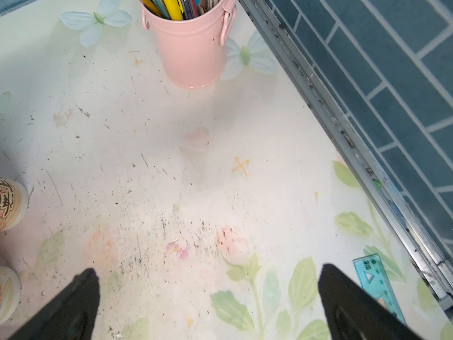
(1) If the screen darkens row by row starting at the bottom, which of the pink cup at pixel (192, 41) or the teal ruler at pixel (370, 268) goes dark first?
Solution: the teal ruler
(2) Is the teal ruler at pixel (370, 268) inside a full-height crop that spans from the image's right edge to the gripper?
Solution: yes
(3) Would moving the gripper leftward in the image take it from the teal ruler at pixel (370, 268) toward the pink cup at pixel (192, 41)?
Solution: yes
